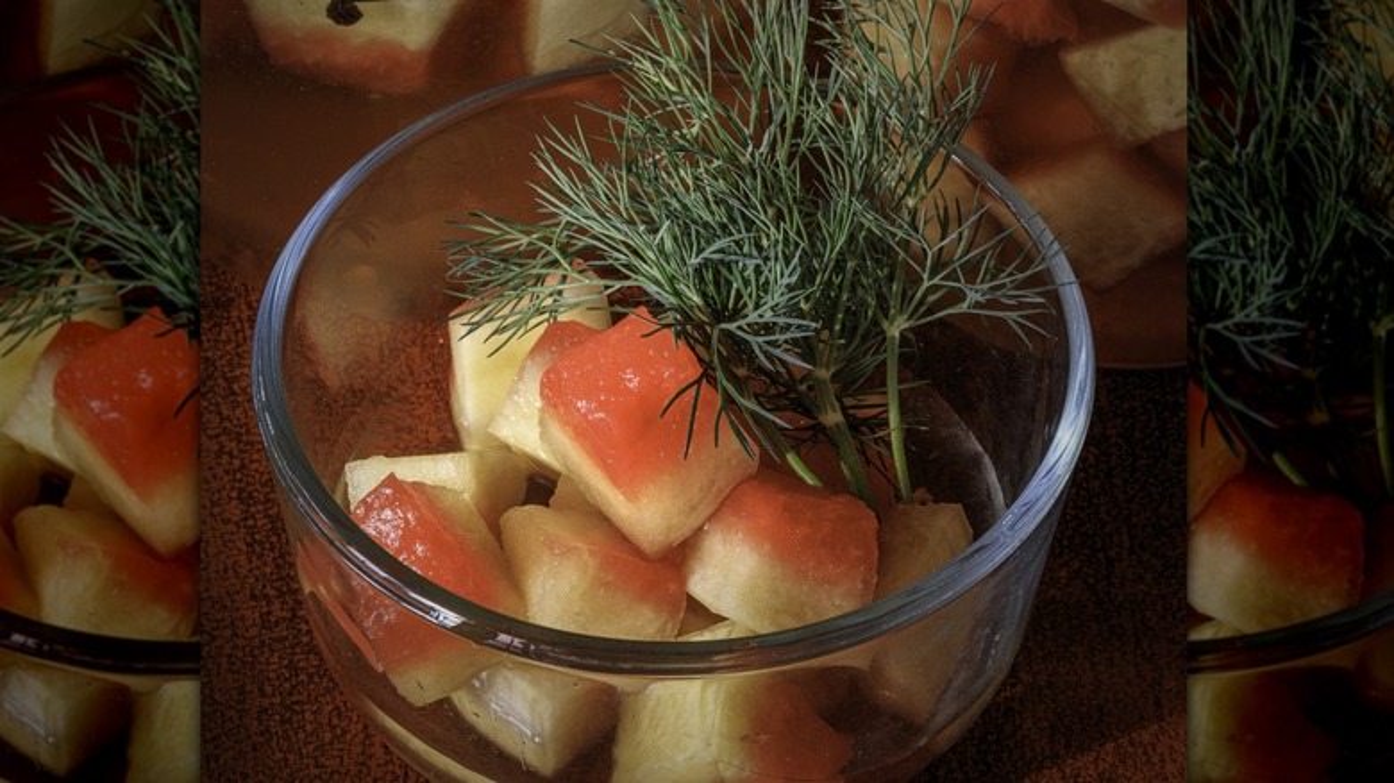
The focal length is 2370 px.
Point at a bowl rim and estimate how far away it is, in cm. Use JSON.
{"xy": [646, 649], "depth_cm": 38.2}
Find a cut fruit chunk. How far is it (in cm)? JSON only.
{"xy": [642, 431], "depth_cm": 41.2}
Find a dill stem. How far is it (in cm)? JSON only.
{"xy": [896, 413], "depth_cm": 42.7}
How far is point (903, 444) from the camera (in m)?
0.434
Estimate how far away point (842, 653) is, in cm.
39.0
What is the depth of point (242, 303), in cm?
47.1
